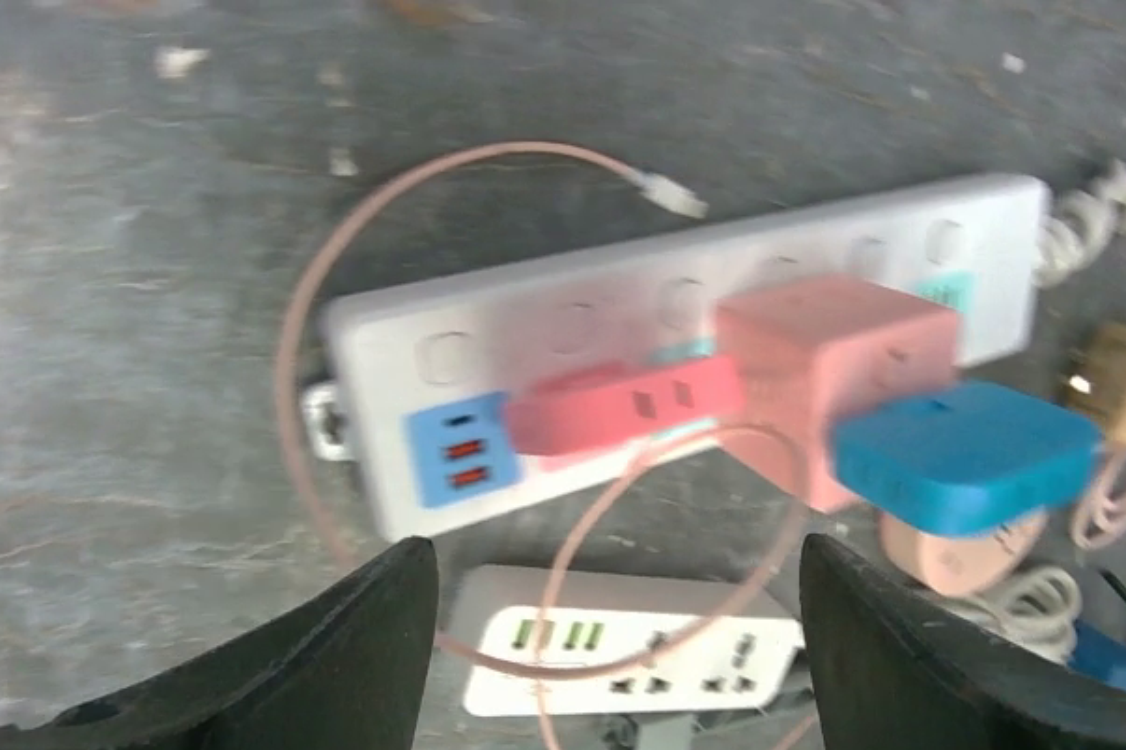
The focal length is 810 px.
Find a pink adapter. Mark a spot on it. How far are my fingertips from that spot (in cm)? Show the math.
Where the fingertips would meet: pixel (614, 551), depth ≈ 14.9 cm
Pink adapter: pixel (615, 402), depth ≈ 21.8 cm
Ahead = object depth - fingertip depth = 21.8 - 14.9 = 6.9 cm
Right of the fingertips ≈ -0.1 cm
Down from the fingertips ≈ -3.2 cm
Total distance = √(ahead² + right² + down²) = √(6.9² + (-0.1)² + (-3.2)²) = 7.6 cm
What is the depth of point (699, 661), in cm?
34.9
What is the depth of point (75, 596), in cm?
24.8
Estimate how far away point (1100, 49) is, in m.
0.371
